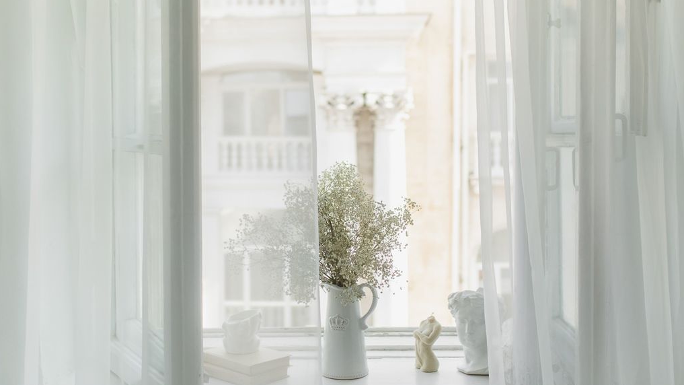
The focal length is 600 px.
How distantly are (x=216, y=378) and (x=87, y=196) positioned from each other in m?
0.38

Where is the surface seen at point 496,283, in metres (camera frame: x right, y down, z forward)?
(0.26, 0.15, 1.00)

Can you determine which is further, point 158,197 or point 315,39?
point 315,39

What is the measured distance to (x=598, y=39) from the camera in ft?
3.10

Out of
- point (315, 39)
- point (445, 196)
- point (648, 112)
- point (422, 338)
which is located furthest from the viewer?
point (445, 196)

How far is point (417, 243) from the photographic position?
4.38 meters

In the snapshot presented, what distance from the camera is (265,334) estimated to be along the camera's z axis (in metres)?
1.00

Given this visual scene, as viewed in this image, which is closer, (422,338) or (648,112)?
(648,112)

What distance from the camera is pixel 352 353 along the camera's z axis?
3.98 feet

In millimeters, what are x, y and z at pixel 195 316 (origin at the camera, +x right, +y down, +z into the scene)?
(-249, 210, 1012)

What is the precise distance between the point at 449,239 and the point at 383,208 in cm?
321

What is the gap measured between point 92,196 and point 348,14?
289 centimetres

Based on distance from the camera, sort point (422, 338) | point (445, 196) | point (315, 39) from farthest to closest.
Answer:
point (445, 196), point (315, 39), point (422, 338)

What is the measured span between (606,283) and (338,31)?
2.97 metres

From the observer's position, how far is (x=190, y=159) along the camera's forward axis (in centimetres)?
100

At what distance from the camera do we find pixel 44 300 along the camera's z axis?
102 centimetres

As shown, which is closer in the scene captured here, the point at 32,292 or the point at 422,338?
the point at 32,292

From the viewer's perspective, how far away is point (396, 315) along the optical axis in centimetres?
365

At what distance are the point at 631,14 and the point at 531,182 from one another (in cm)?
31

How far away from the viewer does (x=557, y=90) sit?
100cm

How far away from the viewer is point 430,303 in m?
4.42

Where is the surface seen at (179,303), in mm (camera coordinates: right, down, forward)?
(-276, 187, 1009)

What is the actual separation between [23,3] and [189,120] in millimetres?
372
